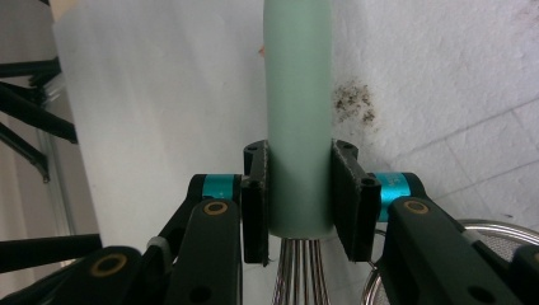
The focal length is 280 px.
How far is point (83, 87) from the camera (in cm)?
19.5
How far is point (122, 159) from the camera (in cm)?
17.3
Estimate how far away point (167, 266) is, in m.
0.063
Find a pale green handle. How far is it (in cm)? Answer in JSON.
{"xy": [296, 18], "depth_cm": 8.5}
